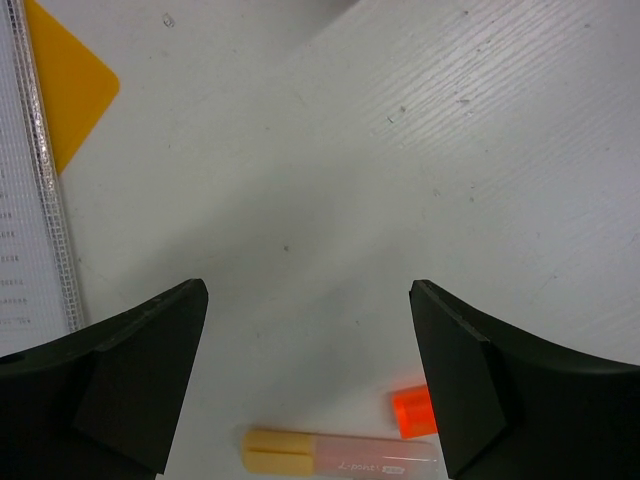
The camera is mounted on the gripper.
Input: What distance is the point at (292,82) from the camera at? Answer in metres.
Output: 0.196
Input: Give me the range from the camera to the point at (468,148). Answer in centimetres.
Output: 19.6
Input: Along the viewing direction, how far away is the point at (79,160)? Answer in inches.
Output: 8.4
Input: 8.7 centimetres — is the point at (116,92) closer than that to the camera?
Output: no
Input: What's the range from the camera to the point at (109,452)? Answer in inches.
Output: 3.3
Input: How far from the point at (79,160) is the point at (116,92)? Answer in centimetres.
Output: 4.4
